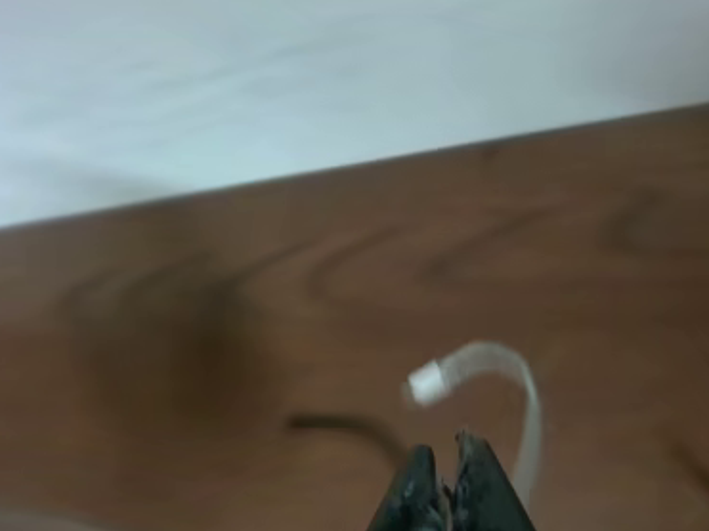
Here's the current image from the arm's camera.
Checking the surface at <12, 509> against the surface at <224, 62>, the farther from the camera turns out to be the surface at <12, 509>.
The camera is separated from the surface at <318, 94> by 44.7 cm.
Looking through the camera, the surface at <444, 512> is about 7.7 cm away.
